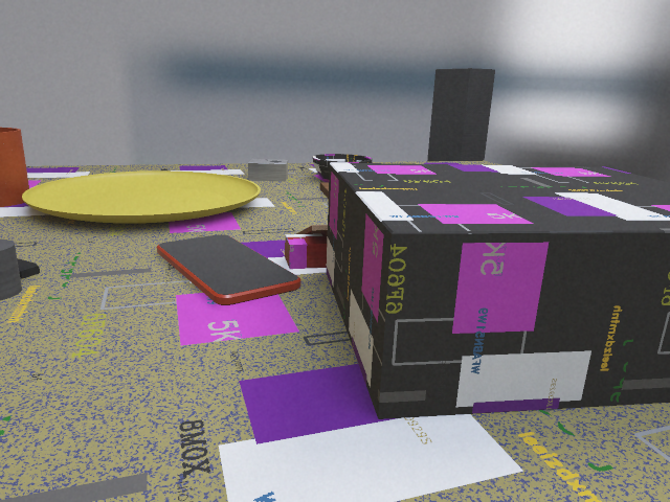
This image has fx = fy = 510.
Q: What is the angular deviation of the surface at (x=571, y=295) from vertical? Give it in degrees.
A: 0°
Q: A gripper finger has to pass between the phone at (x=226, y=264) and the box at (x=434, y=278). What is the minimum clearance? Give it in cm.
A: 2.4 cm
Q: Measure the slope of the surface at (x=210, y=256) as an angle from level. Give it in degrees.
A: 0°
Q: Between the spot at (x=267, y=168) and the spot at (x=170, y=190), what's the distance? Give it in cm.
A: 16.8 cm
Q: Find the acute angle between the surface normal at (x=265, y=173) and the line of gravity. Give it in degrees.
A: 90°
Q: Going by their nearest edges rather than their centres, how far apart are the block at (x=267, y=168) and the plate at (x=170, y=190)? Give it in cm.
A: 7.4 cm
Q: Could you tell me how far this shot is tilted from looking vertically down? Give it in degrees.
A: 72°
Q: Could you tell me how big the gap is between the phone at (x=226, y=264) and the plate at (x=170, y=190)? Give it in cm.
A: 5.5 cm
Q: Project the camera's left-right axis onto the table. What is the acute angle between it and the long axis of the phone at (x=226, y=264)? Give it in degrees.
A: 54°
